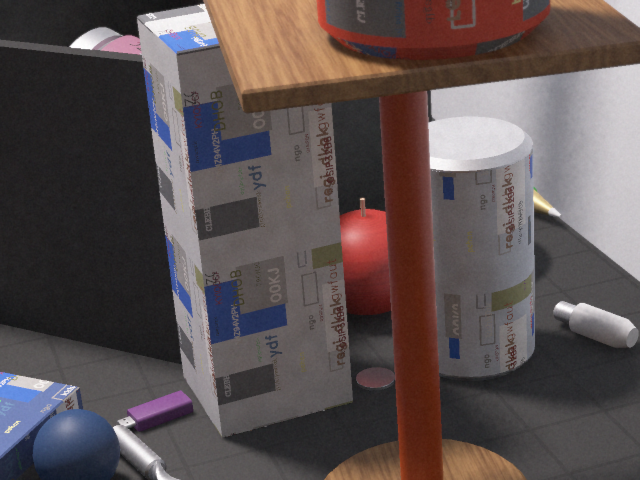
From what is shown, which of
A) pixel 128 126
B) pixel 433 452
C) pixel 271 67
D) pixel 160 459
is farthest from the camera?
pixel 128 126

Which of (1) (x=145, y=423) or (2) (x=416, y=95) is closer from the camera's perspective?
(2) (x=416, y=95)

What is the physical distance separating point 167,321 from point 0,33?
0.230 metres

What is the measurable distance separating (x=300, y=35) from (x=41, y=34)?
438mm

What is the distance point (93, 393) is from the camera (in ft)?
2.463

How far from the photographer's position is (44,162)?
0.759m

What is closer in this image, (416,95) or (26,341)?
(416,95)

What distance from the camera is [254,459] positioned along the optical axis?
2.246ft

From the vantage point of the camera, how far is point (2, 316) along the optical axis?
825 millimetres

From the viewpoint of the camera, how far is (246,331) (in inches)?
26.94

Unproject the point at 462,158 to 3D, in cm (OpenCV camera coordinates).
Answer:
(6.8, -3.9, 68.4)

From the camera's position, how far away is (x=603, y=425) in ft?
2.261

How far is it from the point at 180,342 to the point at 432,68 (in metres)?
0.321

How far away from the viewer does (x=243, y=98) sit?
1.497ft

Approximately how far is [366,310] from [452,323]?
0.081m

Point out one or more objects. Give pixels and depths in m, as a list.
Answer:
- coin [375,379]: 0.739 m
- plug [157,411]: 0.715 m

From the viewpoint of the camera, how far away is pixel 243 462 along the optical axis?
2.240 ft

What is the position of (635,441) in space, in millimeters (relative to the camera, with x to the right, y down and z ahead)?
(148, 95, 675)
